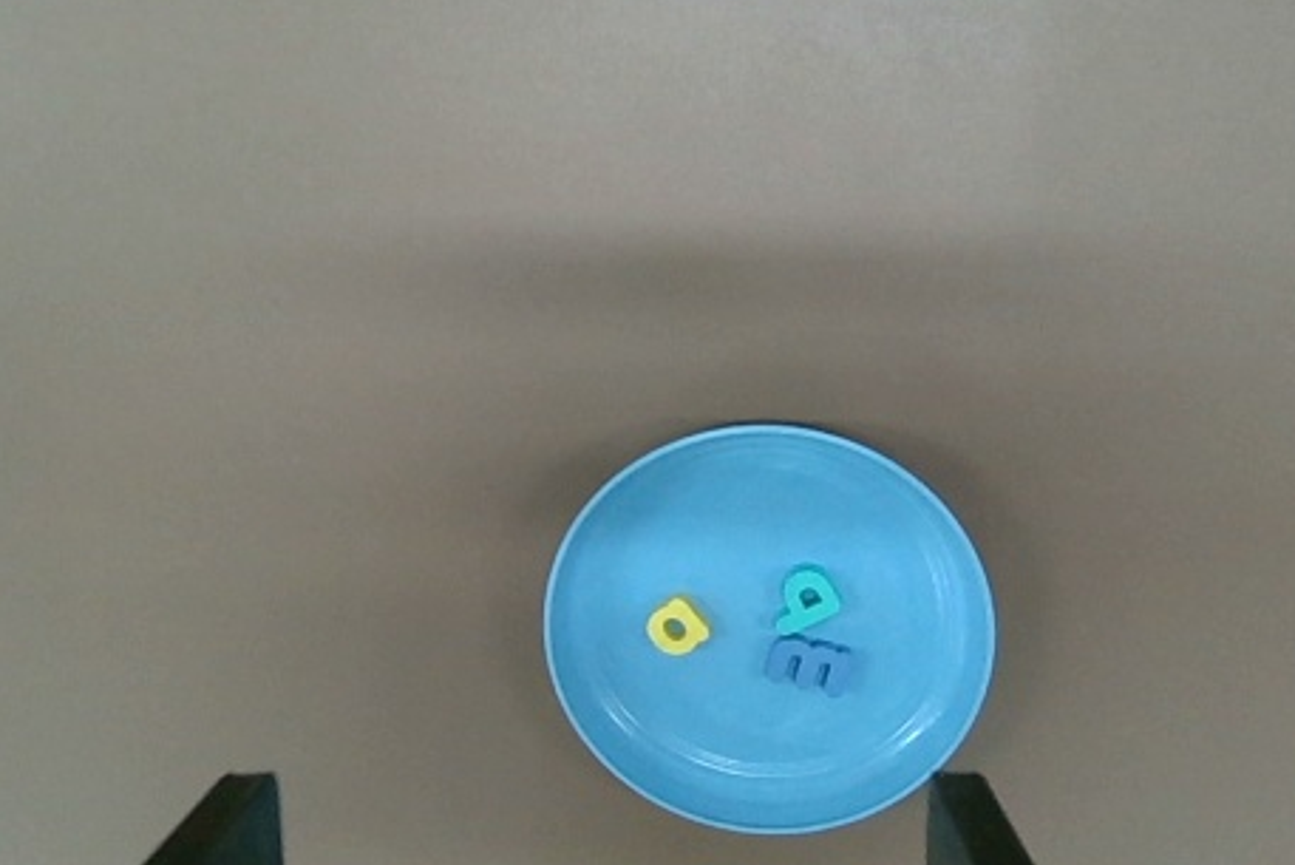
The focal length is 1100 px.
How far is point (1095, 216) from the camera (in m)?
0.45
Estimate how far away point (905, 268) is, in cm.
46.1
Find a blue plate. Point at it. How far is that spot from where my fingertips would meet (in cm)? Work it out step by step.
Where the fingertips would meet: at (608, 796), depth ≈ 16.4 cm
Blue plate: at (729, 730), depth ≈ 51.1 cm
Ahead = object depth − fingertip depth = 51.1 − 16.4 = 34.7 cm
Right of the fingertips ≈ 3.5 cm
Down from the fingertips ≈ 10.0 cm
Straight-line distance = √(ahead² + right² + down²) = √(34.7² + 3.5² + 10.0²) = 36.3 cm
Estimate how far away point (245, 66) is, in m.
0.46
